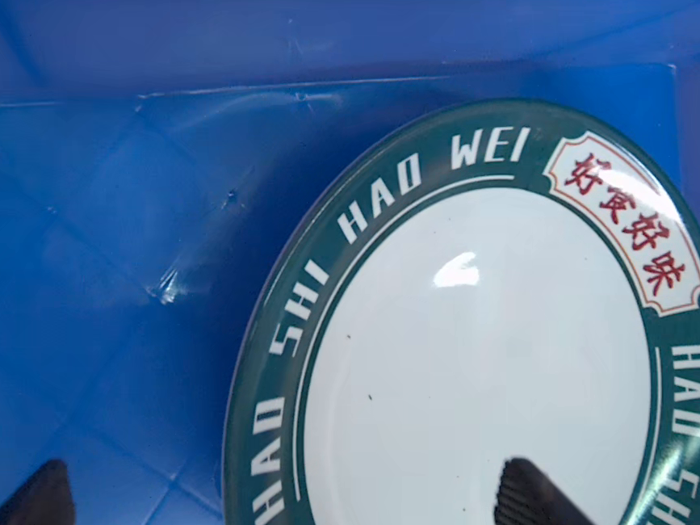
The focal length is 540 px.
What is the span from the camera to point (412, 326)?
0.574 feet

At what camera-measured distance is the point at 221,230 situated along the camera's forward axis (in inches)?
6.38

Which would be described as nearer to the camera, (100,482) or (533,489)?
(533,489)

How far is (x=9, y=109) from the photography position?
0.132 metres

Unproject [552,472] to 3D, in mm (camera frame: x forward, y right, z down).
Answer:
(208, 68, 65)

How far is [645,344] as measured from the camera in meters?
0.211

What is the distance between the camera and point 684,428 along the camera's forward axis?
0.215 m

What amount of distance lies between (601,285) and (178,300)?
0.144 m

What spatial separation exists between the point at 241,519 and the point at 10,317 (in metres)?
0.078

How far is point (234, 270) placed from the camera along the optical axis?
165 mm

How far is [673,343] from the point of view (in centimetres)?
21.1

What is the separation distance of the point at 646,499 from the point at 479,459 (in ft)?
0.221

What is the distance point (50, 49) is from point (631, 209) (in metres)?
0.182

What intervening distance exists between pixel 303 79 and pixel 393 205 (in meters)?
0.045

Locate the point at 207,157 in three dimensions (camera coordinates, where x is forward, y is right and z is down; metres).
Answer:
(0.157, -0.043, -0.030)

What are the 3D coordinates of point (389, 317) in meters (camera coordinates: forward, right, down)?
(0.169, 0.011, 0.014)

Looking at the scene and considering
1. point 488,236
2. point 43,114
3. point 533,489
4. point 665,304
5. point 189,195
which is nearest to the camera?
point 533,489

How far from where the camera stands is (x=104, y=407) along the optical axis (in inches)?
6.10

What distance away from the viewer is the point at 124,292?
153 millimetres

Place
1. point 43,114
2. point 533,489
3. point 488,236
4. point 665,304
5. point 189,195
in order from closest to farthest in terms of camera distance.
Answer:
point 533,489
point 43,114
point 189,195
point 488,236
point 665,304

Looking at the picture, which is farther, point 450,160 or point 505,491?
point 450,160

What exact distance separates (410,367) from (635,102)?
141mm

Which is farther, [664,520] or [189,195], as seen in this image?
[664,520]
